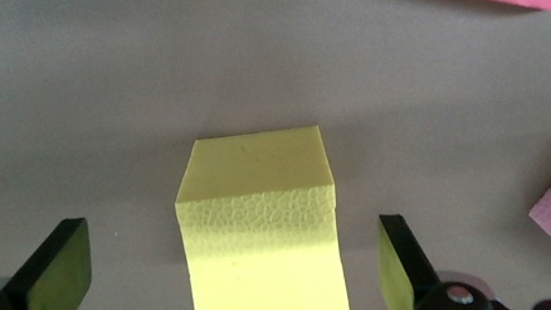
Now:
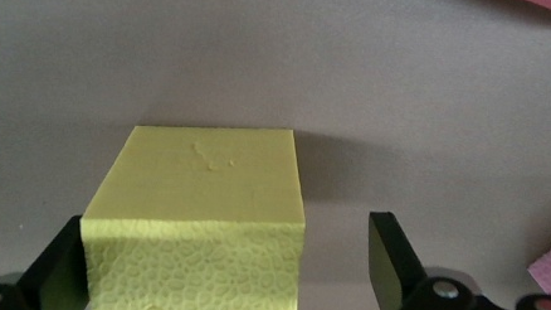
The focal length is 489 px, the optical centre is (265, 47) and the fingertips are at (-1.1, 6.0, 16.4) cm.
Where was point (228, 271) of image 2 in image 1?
[284, 228]
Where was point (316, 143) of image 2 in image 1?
[338, 132]
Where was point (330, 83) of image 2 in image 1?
[341, 84]
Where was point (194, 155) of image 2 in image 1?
[245, 153]
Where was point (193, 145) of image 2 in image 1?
[243, 147]
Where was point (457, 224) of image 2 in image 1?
[462, 184]
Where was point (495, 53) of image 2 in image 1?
[466, 42]
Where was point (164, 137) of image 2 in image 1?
[220, 145]
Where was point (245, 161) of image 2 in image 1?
[285, 152]
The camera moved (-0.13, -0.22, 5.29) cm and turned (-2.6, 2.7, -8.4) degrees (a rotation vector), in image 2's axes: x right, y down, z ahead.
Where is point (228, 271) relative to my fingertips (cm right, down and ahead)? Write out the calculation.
Match in image 1: (284, 228)
Lens distortion: small
With the camera's turn undone = (284, 228) rotated by (2.6, -2.7, 8.4) degrees = (236, 202)
Shift in y = 202 − 271 = -69 px
Pixels from centre = 202 − 47 = 155 px
Depth = (focal length × move down − pixels from centre × move ahead) ÷ shift = (489 × (-0.22) − 155 × 5.29) ÷ (-69) = (-107.58 − 819.95) ÷ (-69) = -927.53 ÷ (-69) = 13.4 cm
Right of the camera = (x − centre x) × depth ÷ focal length = (228 − 265) × 13.4 ÷ 489 = -1.0 cm
Down from the camera = (y − centre y) × depth ÷ focal length = (271 − 47) × 13.4 ÷ 489 = 6.1 cm
From the fingertips = (right, down, depth) − fingertips = (-1.0, 6.1, 13.4) − (-1.1, 6.0, 16.4) = (0.1, 0.1, -3.0) cm
Between the fingers? maybe
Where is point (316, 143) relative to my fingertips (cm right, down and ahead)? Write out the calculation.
Match in image 1: (338, 132)
Lens distortion: small
With the camera's turn undone = (338, 132) rotated by (2.6, -2.7, 8.4) degrees = (303, 117)
Shift in y = 117 − 143 = -26 px
Pixels from centre = 117 − 47 = 70 px
Depth = (focal length × move down − pixels from centre × move ahead) ÷ shift = (489 × (-0.22) − 70 × 5.29) ÷ (-26) = (-107.58 − 370.3) ÷ (-26) = -477.88 ÷ (-26) = 18.4 cm
Right of the camera = (x − centre x) × depth ÷ focal length = (316 − 265) × 18.4 ÷ 489 = 1.9 cm
Down from the camera = (y − centre y) × depth ÷ focal length = (143 − 47) × 18.4 ÷ 489 = 3.6 cm
From the fingertips = (right, down, depth) − fingertips = (1.9, 3.6, 18.4) − (-1.1, 6.0, 16.4) = (3.0, -2.4, 2.0) cm
Between the fingers? no
